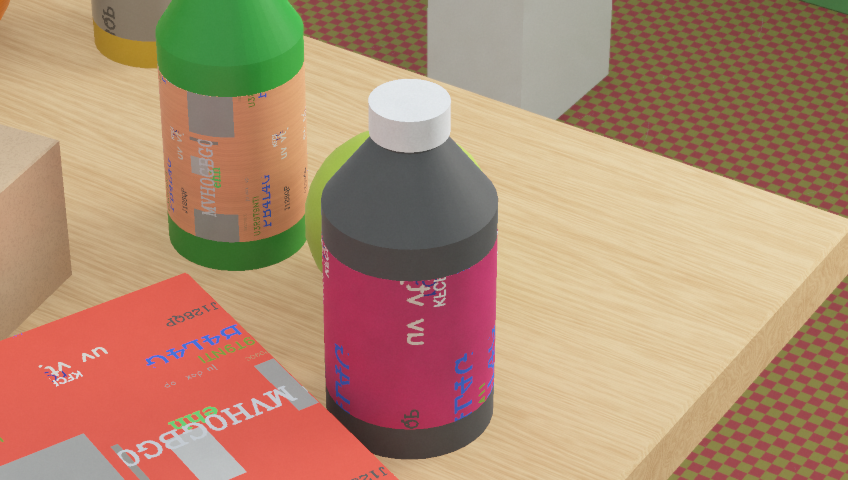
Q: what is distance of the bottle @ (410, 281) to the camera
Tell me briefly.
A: It's roughly 91.1 cm from the lens.
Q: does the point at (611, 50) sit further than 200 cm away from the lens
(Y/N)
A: Y.
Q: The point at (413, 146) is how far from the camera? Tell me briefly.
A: Roughly 89.9 cm from the viewpoint.
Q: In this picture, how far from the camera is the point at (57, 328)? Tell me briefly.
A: Roughly 98.7 cm from the viewpoint.
